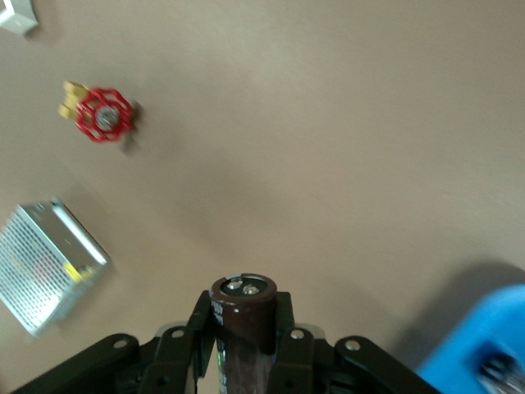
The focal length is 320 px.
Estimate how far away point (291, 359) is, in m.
0.098
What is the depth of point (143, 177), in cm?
32.1
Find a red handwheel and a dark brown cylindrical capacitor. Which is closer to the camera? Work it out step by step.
Red handwheel: at (104, 115), depth ≈ 28.5 cm
Dark brown cylindrical capacitor: at (243, 297), depth ≈ 13.6 cm
Comparison: 13.6 < 28.5
Closer: dark brown cylindrical capacitor
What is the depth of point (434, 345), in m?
0.267
